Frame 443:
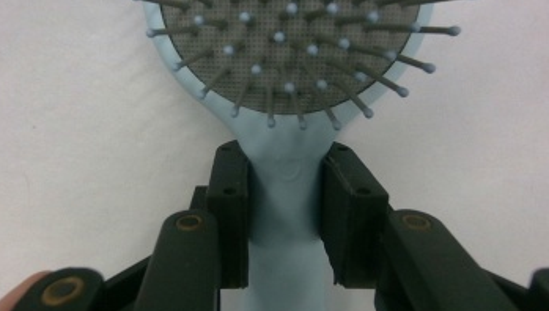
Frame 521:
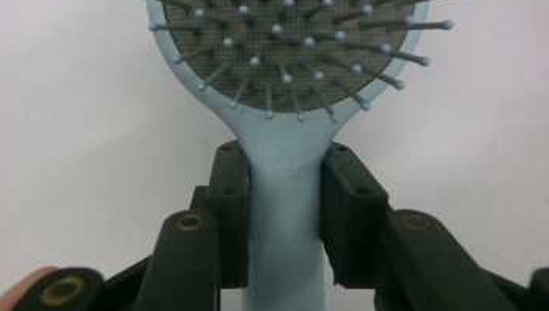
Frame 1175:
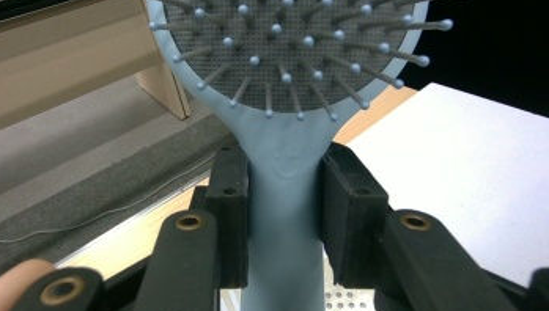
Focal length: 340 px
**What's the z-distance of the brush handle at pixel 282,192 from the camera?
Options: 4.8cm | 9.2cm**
9.2cm

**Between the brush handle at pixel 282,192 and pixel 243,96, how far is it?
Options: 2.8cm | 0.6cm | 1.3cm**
2.8cm

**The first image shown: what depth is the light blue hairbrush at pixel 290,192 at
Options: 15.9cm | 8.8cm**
8.8cm

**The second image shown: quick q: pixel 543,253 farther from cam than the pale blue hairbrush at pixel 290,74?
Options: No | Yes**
Yes

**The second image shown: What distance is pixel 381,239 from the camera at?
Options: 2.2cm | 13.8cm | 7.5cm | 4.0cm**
7.5cm

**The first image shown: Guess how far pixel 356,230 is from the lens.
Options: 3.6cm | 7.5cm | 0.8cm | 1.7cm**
7.5cm

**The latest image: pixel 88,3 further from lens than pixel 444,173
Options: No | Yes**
Yes

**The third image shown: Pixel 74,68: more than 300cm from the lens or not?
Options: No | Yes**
No

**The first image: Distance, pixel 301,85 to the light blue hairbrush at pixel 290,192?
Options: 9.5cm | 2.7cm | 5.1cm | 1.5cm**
2.7cm

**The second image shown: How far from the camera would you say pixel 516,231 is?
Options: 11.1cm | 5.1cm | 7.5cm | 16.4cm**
16.4cm

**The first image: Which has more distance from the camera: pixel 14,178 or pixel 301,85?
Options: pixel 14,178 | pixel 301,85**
pixel 14,178

